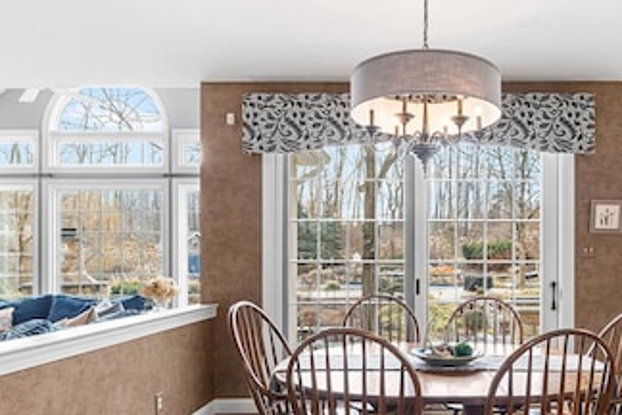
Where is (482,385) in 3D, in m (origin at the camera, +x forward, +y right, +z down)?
(2.14, 0.66, 0.69)

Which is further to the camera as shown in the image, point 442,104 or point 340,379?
point 442,104

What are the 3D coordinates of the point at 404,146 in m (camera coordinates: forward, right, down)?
(4.60, 0.75, -0.47)

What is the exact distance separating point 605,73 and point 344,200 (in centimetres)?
222

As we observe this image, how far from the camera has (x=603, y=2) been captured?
307cm

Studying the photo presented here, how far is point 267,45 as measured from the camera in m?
4.06

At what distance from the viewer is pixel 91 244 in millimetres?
7306

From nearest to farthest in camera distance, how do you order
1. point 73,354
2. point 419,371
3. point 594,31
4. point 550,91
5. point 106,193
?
point 419,371, point 73,354, point 594,31, point 550,91, point 106,193

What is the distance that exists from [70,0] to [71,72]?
1.42 m

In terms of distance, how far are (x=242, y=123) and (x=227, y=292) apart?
1.31 meters

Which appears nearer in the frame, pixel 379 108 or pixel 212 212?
pixel 379 108

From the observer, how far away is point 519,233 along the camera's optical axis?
4474mm

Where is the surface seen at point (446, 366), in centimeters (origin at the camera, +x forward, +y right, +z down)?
(246, 60, 69)

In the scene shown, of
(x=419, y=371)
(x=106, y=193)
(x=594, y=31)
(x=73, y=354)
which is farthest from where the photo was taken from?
(x=106, y=193)

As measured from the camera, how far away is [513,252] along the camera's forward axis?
4.48 metres

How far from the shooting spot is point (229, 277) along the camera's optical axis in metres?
4.71

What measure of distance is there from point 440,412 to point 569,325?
1.22 meters

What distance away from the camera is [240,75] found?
4.73m

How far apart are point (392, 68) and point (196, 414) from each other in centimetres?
304

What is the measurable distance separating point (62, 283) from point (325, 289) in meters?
3.92

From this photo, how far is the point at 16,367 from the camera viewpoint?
252cm

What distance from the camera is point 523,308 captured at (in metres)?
4.41

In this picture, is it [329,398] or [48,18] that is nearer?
[329,398]
